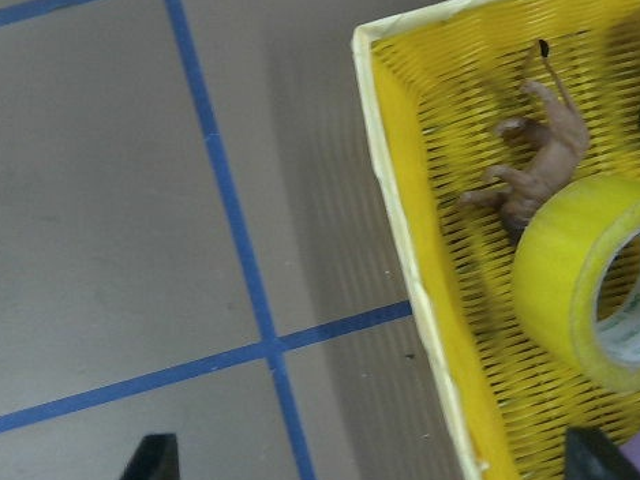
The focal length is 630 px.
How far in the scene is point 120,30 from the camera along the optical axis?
377 millimetres

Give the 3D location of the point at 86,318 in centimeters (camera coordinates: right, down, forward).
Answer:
(-14.4, 4.8, 39.4)

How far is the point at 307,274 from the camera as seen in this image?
0.40 meters

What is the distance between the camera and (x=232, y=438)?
0.40m

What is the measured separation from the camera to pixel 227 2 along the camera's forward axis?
377 mm

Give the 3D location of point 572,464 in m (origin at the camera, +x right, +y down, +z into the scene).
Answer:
(0.057, 0.050, 0.143)

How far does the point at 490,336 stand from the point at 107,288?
24.0 centimetres

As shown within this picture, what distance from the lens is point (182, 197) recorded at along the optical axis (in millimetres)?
388

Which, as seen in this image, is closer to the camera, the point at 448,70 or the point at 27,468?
the point at 448,70

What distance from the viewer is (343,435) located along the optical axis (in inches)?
15.97

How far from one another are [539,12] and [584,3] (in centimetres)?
2.8

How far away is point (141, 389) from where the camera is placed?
39.9 centimetres

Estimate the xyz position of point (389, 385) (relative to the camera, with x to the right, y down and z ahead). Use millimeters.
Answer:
(44, 92, 403)

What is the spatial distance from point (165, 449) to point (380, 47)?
25.6cm

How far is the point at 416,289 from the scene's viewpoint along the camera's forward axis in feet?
1.08

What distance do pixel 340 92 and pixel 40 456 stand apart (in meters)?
0.29

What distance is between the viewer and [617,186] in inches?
13.05

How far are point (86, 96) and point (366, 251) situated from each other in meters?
0.20

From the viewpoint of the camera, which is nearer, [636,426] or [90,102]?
[90,102]

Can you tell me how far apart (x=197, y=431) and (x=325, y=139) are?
0.656 ft
